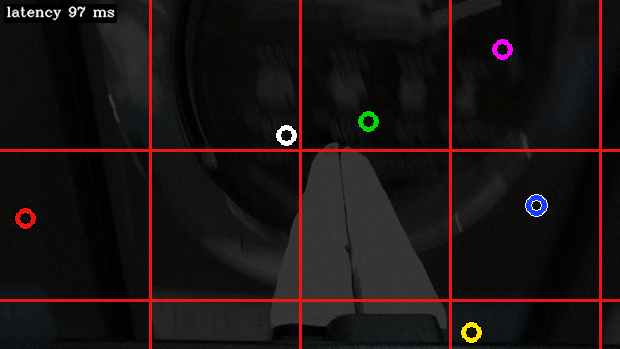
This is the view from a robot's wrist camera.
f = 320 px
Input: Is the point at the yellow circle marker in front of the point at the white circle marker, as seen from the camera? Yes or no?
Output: No
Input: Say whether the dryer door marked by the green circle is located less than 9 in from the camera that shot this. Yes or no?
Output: No
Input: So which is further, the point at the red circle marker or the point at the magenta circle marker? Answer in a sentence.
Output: Given the point at the red circle marker and the point at the magenta circle marker, the farther one from the lens is the point at the red circle marker.
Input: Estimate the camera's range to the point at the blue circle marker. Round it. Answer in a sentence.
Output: Along the camera's viewing axis, the point at the blue circle marker is 17 in out.
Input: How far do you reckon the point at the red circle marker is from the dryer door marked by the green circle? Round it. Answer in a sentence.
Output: The distance separating the point at the red circle marker and the dryer door marked by the green circle is roughly 18 in.
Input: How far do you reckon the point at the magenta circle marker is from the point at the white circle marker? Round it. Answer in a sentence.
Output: A string stretched from the point at the magenta circle marker to the point at the white circle marker would measure 9 in.
